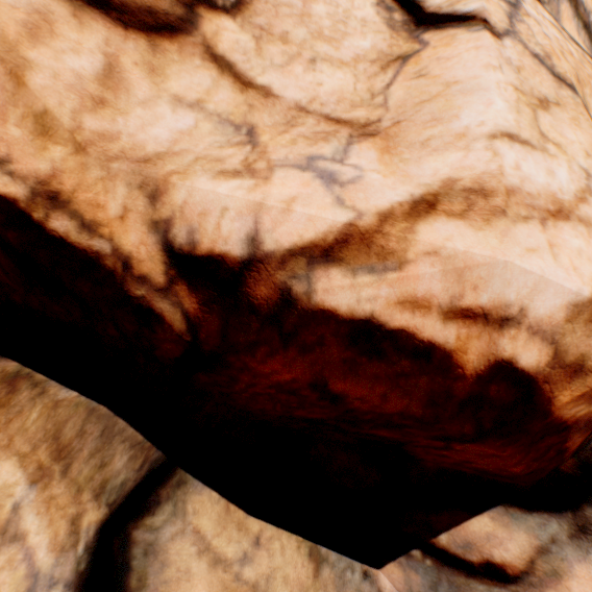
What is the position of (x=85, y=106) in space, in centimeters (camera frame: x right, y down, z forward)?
(-184, -166, 287)

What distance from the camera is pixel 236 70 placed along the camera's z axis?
358 centimetres

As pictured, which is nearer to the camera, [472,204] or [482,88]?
[472,204]

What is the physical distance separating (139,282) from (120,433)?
76.1 inches

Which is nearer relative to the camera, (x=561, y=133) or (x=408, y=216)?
(x=408, y=216)

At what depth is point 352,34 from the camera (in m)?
4.41

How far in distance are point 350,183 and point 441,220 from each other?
825 mm

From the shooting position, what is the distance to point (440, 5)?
487cm

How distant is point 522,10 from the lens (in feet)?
16.5

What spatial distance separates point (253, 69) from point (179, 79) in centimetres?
84

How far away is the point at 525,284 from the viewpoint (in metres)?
2.61

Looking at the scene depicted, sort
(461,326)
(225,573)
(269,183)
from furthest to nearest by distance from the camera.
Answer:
(225,573) → (269,183) → (461,326)

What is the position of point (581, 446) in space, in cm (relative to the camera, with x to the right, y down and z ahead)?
(303, 160, 365)

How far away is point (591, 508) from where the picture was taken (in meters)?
3.42

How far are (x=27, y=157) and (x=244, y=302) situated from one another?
2.17m

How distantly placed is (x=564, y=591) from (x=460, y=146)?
4326 millimetres

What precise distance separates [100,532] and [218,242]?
10.3 feet

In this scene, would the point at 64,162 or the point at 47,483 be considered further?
the point at 47,483

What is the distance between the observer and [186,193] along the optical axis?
2.81 metres

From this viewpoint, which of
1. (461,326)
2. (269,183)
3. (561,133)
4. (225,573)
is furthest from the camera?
(561,133)

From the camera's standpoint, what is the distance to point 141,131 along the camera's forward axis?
121 inches

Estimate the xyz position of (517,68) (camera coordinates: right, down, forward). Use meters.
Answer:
(2.63, -2.71, 4.08)

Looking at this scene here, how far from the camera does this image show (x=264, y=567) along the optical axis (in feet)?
12.2
